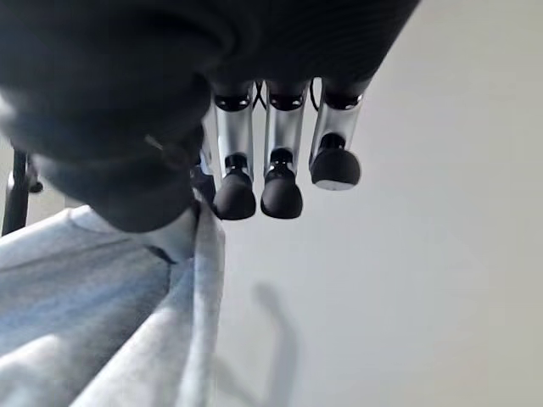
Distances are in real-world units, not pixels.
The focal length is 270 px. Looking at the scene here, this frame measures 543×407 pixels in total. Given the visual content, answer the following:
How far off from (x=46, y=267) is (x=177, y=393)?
0.088 metres

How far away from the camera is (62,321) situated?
10.9 cm

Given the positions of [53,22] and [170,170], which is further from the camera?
[170,170]

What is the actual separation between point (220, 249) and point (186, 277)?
0.015 meters

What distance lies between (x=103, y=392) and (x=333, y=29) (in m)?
0.109

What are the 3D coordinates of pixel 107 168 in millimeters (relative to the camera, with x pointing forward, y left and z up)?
(65, 37, 12)

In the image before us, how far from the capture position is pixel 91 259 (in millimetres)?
119

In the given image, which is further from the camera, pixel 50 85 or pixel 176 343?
pixel 176 343

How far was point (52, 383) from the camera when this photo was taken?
91mm

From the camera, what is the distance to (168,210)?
0.082 m

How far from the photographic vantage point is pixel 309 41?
0.062 meters

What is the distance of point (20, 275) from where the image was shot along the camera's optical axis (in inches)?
4.58

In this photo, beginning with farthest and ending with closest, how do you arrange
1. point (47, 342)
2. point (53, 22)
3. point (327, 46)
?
point (47, 342)
point (327, 46)
point (53, 22)

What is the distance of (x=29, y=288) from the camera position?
0.116 meters

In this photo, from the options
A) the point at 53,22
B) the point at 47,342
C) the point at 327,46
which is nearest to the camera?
the point at 53,22

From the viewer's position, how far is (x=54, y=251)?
0.119 m

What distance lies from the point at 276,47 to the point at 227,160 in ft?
0.226

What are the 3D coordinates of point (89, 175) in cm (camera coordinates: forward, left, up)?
(6.6, 4.1, 1.0)

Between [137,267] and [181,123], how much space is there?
0.236ft

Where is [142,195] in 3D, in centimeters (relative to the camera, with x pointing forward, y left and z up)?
(7.4, 3.2, 0.6)

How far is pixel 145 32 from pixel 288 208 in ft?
0.268

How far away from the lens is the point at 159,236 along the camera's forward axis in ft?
0.293

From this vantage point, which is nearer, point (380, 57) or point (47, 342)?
point (380, 57)
